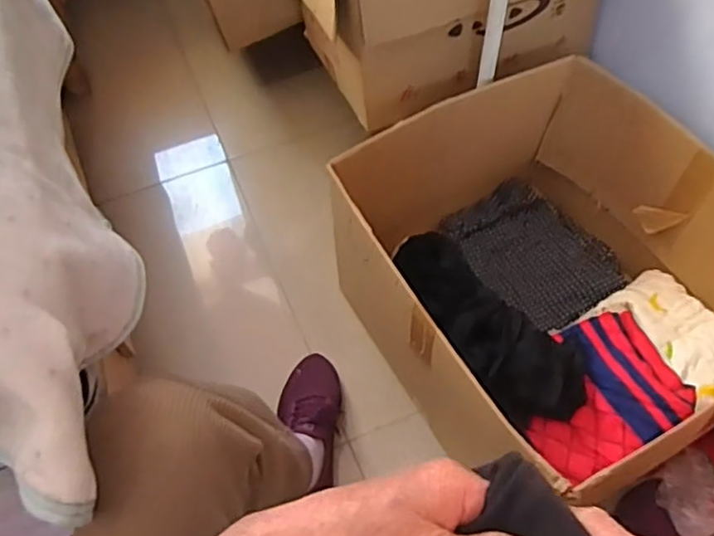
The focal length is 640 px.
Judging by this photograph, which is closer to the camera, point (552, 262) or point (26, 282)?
point (26, 282)

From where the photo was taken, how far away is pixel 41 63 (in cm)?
64.0

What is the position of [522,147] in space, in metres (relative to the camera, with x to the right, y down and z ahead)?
(0.259, -0.190, 1.010)

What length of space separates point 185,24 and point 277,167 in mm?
335

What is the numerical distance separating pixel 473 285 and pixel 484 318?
4.9 centimetres

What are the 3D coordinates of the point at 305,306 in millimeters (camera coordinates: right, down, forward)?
(-126, 94, 1576)

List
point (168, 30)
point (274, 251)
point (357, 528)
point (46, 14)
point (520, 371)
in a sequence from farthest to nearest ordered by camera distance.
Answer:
point (274, 251) → point (168, 30) → point (520, 371) → point (46, 14) → point (357, 528)

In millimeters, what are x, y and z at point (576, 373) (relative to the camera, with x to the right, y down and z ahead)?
(279, 134, 816)

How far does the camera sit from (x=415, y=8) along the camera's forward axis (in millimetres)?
825

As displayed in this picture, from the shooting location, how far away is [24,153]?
453 millimetres

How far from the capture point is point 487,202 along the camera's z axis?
1.065 meters

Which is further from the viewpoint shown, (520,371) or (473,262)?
(473,262)

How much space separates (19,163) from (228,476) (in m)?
0.265

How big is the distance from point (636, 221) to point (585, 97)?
7.54 inches

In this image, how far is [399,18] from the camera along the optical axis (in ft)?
2.706

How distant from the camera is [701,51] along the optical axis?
0.826 m

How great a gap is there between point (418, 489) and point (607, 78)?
29.12 inches

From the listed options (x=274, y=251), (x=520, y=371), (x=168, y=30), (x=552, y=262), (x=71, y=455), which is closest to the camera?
(x=71, y=455)

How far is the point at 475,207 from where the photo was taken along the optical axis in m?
1.065

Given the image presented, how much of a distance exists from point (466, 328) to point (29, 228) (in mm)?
551

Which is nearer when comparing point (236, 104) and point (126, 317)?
point (126, 317)

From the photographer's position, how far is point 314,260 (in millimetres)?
1526

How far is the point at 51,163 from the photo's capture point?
50.4 centimetres
